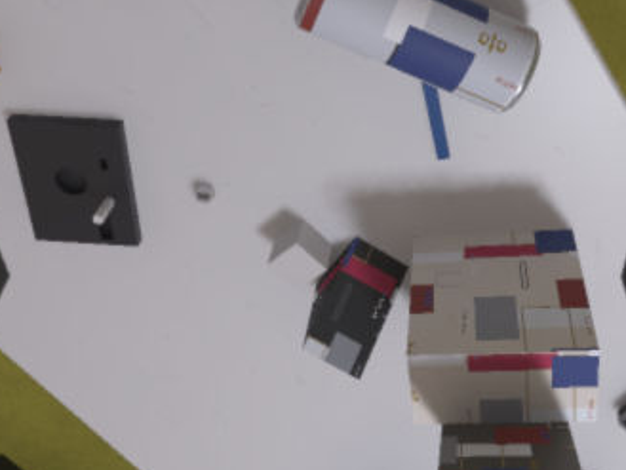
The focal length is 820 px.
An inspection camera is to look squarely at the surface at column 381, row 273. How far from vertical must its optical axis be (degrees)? Approximately 53°.
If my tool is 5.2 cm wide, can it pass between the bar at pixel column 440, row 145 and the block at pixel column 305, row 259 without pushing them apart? Yep.
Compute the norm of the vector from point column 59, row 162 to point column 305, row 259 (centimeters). Approximately 17.8 cm.
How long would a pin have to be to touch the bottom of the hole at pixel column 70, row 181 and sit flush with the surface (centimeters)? Approximately 0.8 cm.
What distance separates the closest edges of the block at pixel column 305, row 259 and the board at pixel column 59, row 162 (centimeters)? Approximately 9.7 cm.
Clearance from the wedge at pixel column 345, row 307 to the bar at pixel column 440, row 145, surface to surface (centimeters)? Approximately 8.6 cm.
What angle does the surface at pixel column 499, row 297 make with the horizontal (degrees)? Approximately 90°.
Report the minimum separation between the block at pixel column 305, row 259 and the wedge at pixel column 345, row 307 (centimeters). Approximately 1.0 cm.
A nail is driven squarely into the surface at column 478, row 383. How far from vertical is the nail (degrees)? Approximately 0°.
